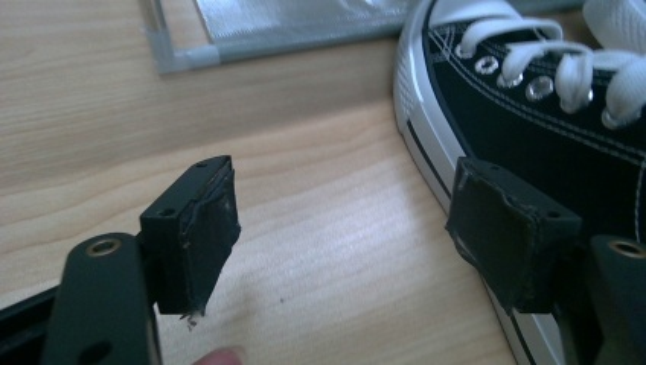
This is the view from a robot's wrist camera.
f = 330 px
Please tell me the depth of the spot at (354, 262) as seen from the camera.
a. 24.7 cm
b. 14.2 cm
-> b.
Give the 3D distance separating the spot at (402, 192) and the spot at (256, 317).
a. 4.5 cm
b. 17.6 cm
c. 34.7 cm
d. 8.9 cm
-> d.
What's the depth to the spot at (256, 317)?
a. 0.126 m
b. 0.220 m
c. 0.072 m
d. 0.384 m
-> a.
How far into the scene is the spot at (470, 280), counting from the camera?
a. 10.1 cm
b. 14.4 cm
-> b.
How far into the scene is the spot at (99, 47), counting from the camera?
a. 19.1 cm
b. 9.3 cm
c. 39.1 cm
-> a.
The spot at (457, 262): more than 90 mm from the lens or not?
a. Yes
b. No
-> a.
